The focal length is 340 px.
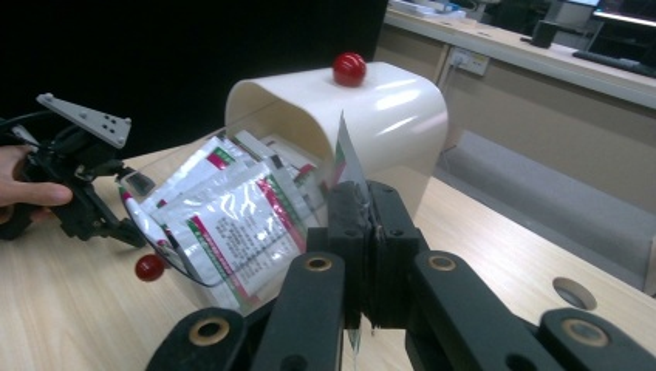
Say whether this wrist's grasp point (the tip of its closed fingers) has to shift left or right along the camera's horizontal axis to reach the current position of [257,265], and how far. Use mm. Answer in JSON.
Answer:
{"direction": "left", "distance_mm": 51}

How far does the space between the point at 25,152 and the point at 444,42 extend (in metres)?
1.53

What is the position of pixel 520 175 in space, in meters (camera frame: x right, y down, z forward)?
(1.094, -0.056, 1.896)

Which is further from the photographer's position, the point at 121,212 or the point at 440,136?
the point at 121,212

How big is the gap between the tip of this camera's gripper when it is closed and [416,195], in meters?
0.23

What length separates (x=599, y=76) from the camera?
3.799 feet

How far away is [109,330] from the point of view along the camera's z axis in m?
0.28

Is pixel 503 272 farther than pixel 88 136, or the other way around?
pixel 503 272

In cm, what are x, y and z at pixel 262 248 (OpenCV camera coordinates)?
(-4.0, 3.9, 20.6)

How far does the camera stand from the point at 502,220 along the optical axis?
509 mm

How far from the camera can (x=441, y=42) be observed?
58.66 inches

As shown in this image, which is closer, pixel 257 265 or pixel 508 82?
pixel 257 265

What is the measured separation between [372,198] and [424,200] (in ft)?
1.46

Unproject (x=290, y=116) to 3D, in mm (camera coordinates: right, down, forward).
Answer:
(-35, -64, 315)

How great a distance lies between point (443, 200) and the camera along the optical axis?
1.731 ft

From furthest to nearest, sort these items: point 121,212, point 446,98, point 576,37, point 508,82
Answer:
1. point 576,37
2. point 446,98
3. point 508,82
4. point 121,212

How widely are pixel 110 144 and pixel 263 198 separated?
19.4 cm

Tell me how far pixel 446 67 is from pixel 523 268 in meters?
1.27

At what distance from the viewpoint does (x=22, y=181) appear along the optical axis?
0.31 m

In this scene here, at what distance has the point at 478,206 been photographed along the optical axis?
20.77 inches

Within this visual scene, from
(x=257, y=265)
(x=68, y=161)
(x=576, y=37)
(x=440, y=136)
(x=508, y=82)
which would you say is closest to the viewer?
(x=257, y=265)

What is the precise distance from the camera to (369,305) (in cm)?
8.4

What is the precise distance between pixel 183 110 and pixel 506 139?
4.237ft

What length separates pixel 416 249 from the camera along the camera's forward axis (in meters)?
0.08

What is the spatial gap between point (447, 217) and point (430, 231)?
0.167 feet

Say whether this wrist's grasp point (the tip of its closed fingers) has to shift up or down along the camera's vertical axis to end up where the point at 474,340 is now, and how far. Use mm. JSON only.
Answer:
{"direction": "down", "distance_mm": 17}

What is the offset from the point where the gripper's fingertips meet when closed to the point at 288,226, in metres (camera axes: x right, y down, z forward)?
(-0.034, 0.020, 0.104)
